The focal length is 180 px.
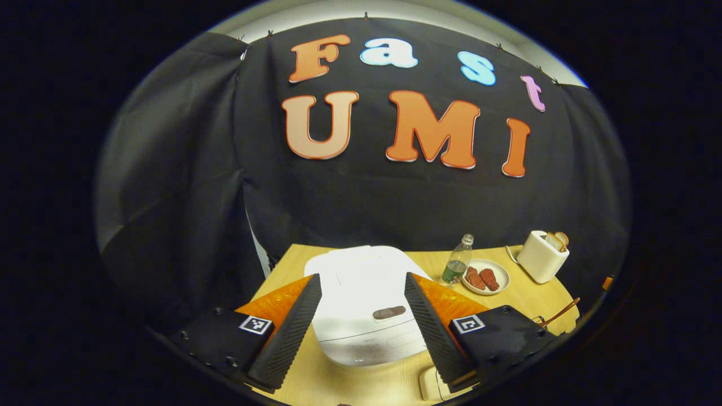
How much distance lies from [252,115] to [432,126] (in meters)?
0.795

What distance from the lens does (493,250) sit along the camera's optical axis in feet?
2.226

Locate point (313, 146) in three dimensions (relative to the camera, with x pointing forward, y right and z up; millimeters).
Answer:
(657, -187, 260)

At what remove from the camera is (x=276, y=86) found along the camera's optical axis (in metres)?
0.580

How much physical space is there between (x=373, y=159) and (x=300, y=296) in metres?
0.582

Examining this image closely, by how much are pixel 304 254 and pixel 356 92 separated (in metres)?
0.753

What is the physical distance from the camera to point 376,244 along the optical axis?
2.497 feet

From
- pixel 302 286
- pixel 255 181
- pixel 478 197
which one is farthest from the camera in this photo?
pixel 255 181

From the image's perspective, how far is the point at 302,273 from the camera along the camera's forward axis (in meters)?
0.591

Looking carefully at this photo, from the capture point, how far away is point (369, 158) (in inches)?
24.52

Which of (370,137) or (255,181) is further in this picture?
(255,181)

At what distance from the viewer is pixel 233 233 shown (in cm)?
72.5

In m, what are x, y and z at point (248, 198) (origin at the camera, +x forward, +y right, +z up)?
(0.818, -0.591, 0.039)

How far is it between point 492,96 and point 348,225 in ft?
2.928

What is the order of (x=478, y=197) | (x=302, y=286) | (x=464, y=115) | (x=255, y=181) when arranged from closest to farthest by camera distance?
(x=302, y=286), (x=464, y=115), (x=478, y=197), (x=255, y=181)

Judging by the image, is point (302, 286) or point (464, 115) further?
point (464, 115)

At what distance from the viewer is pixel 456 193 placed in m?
0.630

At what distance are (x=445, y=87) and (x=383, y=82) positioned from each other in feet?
0.764

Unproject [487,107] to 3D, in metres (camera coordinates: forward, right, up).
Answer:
(0.479, 0.500, 0.437)

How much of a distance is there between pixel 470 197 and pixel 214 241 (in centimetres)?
111.1

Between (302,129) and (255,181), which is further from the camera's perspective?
(255,181)

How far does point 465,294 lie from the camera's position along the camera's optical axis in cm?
44.3

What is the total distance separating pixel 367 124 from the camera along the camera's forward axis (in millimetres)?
577
